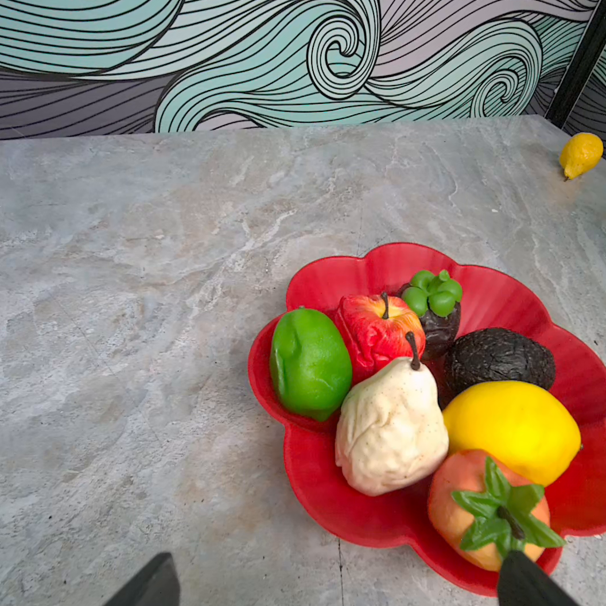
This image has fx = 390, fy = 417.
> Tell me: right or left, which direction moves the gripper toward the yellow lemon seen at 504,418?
right
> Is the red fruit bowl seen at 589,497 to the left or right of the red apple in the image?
right
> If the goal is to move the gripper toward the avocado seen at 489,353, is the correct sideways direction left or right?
right
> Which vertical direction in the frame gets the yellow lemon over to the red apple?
up
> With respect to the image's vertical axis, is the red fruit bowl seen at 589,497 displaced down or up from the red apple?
down
